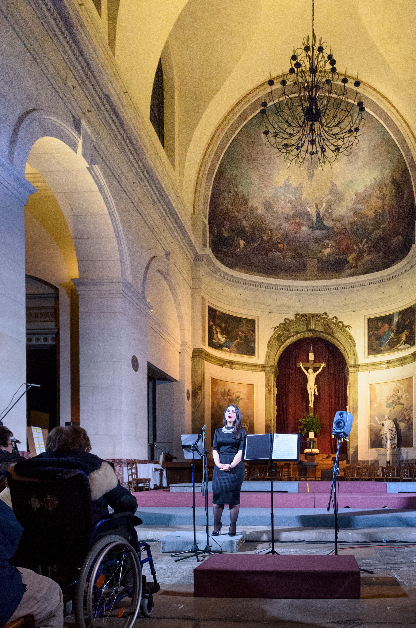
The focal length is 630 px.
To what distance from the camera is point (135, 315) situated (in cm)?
1282

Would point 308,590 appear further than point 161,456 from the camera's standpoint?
No

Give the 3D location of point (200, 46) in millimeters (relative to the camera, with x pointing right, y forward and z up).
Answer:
(-196, 16703, 7127)

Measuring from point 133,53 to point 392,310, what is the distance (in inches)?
511

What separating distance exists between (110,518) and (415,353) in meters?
17.7

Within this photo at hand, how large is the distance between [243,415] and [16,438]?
49.6 feet

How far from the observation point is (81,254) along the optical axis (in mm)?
11859

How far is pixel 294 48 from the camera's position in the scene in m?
18.1

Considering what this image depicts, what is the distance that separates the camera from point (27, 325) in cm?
1279

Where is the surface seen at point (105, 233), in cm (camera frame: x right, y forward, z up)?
(-190, 1164, 149)

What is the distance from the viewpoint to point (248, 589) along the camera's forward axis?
4.32m

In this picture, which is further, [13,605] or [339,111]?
[339,111]

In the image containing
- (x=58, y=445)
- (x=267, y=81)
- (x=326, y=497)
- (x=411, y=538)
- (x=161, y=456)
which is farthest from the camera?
(x=267, y=81)

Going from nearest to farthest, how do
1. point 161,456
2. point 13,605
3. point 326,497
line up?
point 13,605
point 326,497
point 161,456

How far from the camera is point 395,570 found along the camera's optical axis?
17.2 feet

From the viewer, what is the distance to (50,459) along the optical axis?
3322mm

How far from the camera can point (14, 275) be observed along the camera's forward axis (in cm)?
719

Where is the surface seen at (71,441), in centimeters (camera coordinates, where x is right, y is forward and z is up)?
(-80, 368, -75)

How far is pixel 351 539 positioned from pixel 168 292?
11.2 metres

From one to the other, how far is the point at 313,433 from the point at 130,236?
12.2m

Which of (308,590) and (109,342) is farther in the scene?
(109,342)

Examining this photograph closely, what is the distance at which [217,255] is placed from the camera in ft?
70.1

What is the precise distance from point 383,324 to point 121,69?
13637mm
